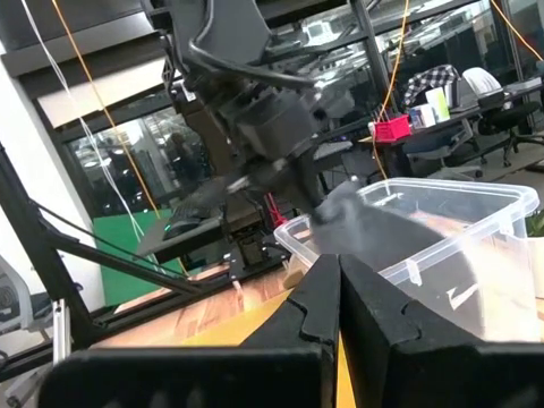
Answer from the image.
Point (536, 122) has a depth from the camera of 327.6 centimetres.
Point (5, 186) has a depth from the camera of 69.5 centimetres.
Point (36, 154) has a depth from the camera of 293.7 centimetres.
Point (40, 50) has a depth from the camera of 291.5 centimetres.
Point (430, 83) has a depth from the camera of 308.2 centimetres.
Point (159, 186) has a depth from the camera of 347.4 centimetres.
